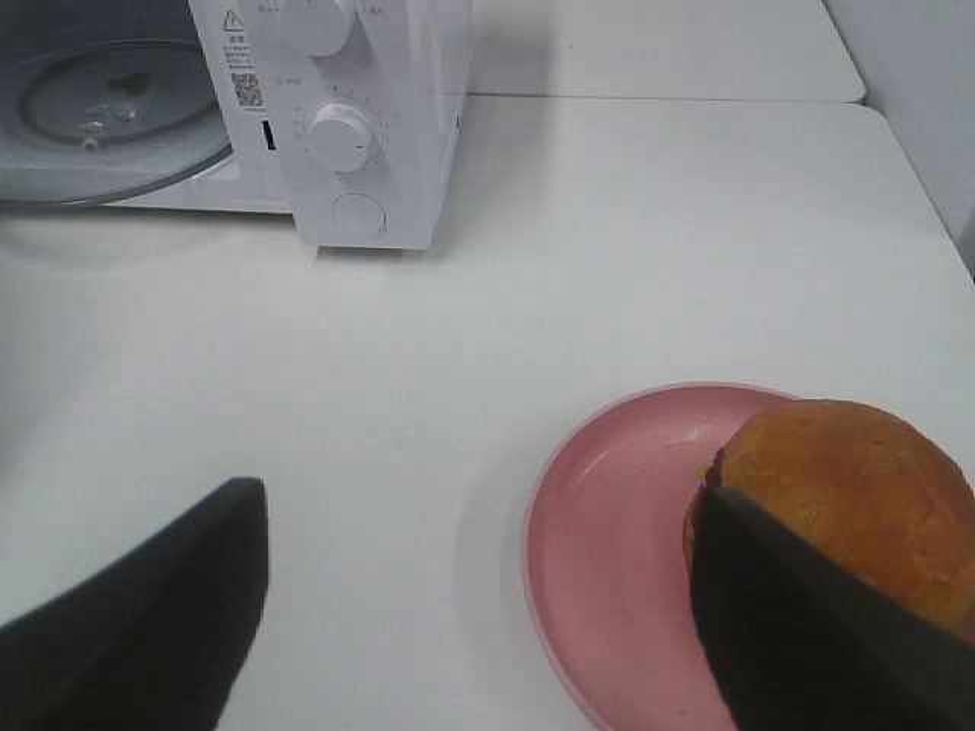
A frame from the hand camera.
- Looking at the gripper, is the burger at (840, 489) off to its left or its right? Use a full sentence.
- With respect to the fingers, the burger at (840, 489) is located on the right.
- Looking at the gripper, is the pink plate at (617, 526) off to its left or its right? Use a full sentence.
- With respect to the fingers, the pink plate at (617, 526) is located on the right.
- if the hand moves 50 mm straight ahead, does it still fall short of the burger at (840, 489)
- yes
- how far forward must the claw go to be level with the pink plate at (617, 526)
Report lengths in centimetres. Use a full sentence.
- Moving straight along its axis, the tool tip reaches the level of the pink plate at (617, 526) after 21.6 cm.
